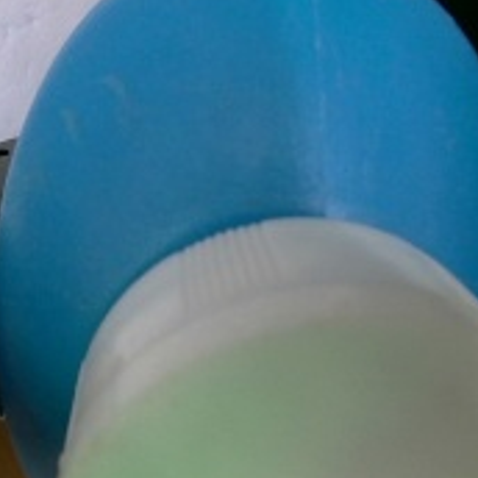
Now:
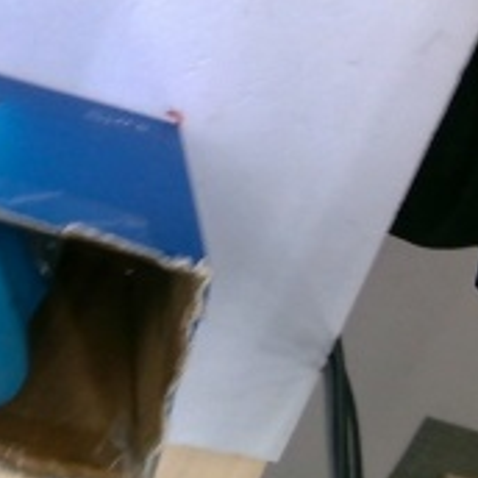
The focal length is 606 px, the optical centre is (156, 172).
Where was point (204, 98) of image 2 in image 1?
hidden
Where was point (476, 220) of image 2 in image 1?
hidden
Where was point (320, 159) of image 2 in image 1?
hidden
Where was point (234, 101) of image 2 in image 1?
hidden
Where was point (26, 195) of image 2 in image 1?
out of view
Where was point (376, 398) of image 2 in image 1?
hidden
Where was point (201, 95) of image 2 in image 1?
hidden
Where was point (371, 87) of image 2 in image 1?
hidden
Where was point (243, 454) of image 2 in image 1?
out of view
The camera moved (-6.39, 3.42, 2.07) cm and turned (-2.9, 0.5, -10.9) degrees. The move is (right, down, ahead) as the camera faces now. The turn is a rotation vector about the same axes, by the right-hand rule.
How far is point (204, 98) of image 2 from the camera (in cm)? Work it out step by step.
In image 1: hidden, so can't triangulate
Depth ≈ 33.5 cm
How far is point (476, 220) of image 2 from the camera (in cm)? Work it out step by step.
In image 1: hidden, so can't triangulate
Depth ≈ 43.4 cm
